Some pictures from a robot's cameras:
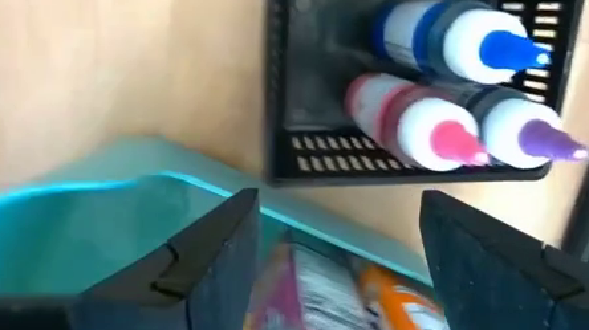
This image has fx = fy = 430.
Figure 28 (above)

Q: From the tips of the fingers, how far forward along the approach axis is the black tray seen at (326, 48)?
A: Approximately 15.3 centimetres
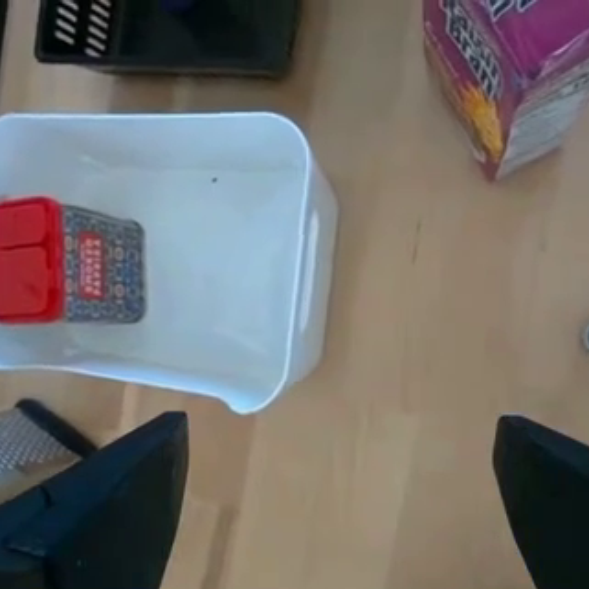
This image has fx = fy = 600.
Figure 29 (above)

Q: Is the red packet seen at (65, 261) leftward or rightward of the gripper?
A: Left
